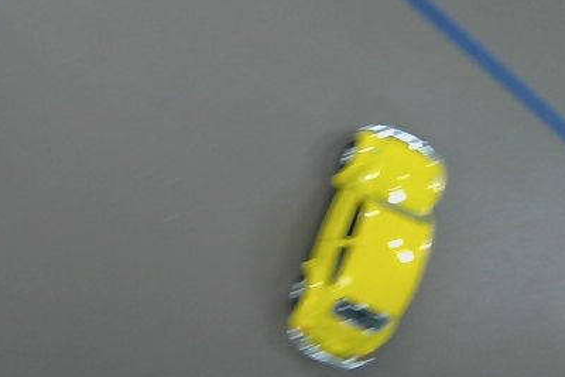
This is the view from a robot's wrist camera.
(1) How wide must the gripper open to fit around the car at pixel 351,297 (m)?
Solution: approximately 0.053 m
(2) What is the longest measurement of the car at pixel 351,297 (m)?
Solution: approximately 0.119 m
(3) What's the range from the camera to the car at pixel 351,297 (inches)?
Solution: approximately 12.0 in
